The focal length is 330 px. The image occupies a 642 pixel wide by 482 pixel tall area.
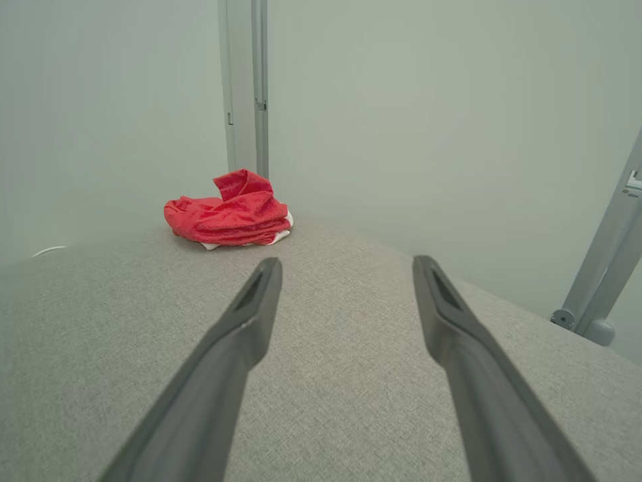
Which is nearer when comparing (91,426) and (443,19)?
(91,426)

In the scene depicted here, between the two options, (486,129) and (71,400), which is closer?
(71,400)

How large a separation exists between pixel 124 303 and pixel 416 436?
0.956 feet

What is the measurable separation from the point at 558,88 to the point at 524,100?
0.048m

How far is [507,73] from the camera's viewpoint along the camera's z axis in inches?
19.79

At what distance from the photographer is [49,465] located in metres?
0.189

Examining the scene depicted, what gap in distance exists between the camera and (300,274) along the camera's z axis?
0.393m

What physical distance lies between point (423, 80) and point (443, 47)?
62 mm

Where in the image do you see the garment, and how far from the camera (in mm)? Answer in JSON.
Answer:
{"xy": [229, 214], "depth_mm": 415}

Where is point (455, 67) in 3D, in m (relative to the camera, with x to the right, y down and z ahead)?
(0.234, -0.304, 0.557)

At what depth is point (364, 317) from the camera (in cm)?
32.0

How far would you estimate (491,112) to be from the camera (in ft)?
1.757

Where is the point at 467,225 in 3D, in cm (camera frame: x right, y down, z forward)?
(28.4, -2.9, 62.6)

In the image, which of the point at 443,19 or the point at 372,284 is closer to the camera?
the point at 372,284

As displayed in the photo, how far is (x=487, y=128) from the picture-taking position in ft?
1.796

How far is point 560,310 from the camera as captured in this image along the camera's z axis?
1.788 feet

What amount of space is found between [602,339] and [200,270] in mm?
629

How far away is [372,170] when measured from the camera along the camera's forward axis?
0.752 metres
